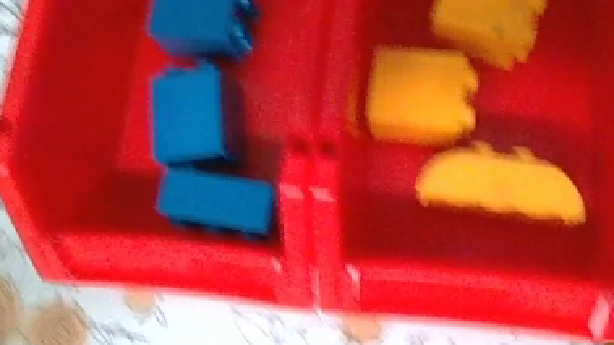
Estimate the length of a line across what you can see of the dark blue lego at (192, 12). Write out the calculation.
Actual size ≈ 4.9 cm
Edge pixels: (150, 10), (255, 16)
Size in the image = √((255 − 150)² + (16 − 10)²) = 105 px
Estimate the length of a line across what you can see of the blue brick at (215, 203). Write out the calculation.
Actual size ≈ 2.2 cm
Edge pixels: (212, 227), (220, 174)
Size in the image = √((220 − 212)² + (227 − 174)²) = 54 px
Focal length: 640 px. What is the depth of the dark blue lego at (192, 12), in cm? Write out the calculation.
Depth = focal length × actual size / size in the image = 640 × 4.9 / 105 = 29.9 cm
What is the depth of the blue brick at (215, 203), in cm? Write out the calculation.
Depth = focal length × actual size / size in the image = 640 × 2.2 / 54 = 26.1 cm
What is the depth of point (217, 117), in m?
0.27
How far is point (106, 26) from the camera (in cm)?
28.7
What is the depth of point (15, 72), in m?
0.24
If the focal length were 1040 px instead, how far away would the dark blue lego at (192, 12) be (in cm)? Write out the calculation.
Depth = focal length × actual size / size in the image = 1040 × 4.9 / 105 = 48.5 cm
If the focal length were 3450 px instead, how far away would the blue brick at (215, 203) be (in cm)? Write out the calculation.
Depth = focal length × actual size / size in the image = 3450 × 2.2 / 54 = 140.6 cm
